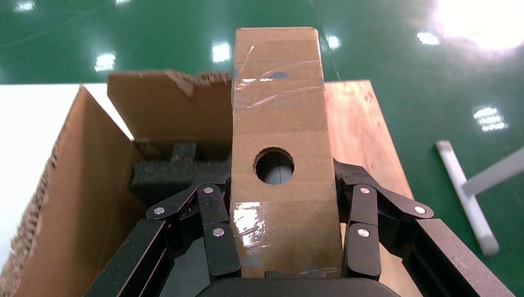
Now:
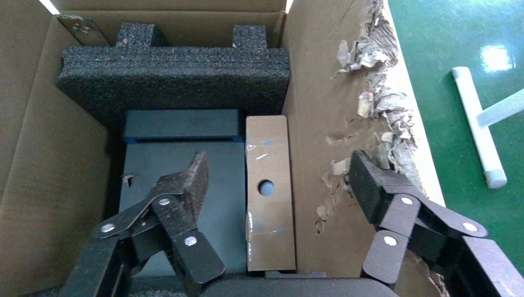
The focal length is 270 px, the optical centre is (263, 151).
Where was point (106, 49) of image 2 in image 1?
[164, 163]
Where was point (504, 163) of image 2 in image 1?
[494, 230]
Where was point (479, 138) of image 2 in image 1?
[467, 206]
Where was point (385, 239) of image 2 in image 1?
on the gripper
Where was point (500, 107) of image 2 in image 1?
[483, 177]
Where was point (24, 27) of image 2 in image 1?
[118, 154]
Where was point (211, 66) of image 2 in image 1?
hidden
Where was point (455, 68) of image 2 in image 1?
[438, 142]
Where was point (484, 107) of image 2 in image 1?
[468, 178]
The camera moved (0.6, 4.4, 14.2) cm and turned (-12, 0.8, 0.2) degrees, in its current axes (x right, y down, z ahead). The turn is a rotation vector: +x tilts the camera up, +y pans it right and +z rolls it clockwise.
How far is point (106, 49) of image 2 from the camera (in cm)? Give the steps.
Same point in image 1: (164, 163)
Lens distortion: small
Corrected for the turn = (164, 163) rotated by (12, -0.8, -0.2) degrees = (158, 106)
Shift in y = 106 - 49 = 57 px
Pixels from centre = 106 - 151 = -45 px
Depth = (focal length × move down - pixels from centre × move ahead) / shift = (270 × 4.4 - (-45) × 14.2) / 57 = (1188 - (-639)) / 57 = 1827 / 57 = 32.1 cm
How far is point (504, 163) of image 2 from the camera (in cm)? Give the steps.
Same point in image 1: (494, 230)
Lens distortion: small
Corrected for the turn = (494, 230) rotated by (12, -0.8, -0.2) degrees = (479, 170)
Shift in x = 479 - 504 = -25 px
Pixels from centre = 479 - 263 = 216 px
Depth = (focal length × move right - pixels from centre × move ahead) / shift = (270 × 0.6 - 216 × 14.2) / (-25) = (162 - 3067.2) / (-25) = -2905.2 / (-25) = 116.2 cm
